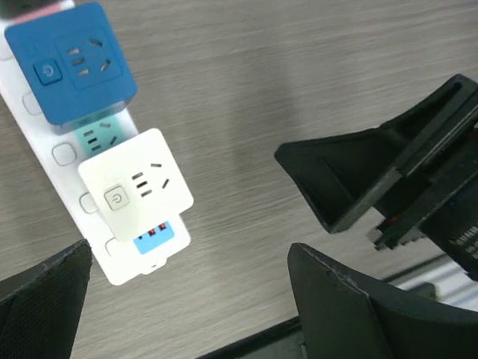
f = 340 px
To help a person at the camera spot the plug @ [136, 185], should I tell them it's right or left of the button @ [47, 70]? right
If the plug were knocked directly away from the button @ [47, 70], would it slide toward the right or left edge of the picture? right
